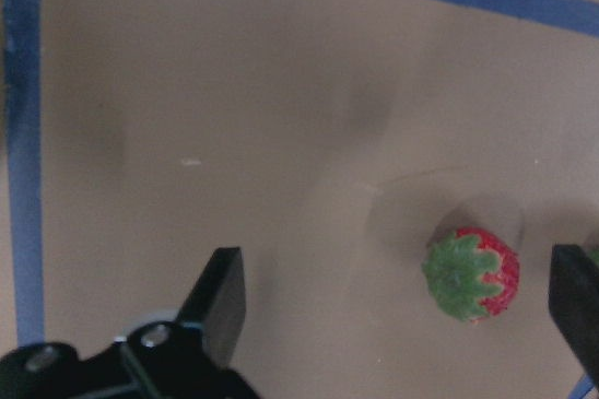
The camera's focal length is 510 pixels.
Which way should I jog the tool to line it up with the strawberry seen at (x=470, y=268), left or right?
a) left b) right

b

